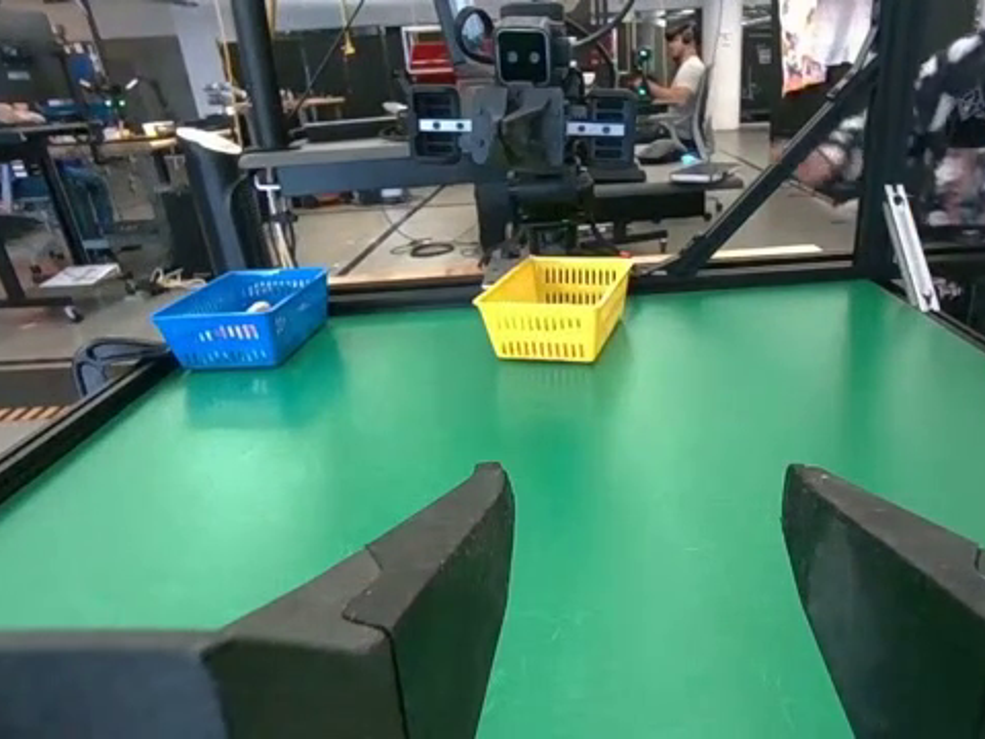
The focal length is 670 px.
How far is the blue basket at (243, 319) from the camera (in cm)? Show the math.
Real size ≈ 15.9 cm
Edge pixels: (153, 324), (327, 315)
Size in the image = sqrt((327 - 153)^2 + (324 - 315)^2) = 174 px
Depth = focal length * real size / size in the image = 670 * 15.9 / 174 = 61.2 cm
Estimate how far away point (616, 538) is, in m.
0.361
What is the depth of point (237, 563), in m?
0.356
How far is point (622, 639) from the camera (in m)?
0.296
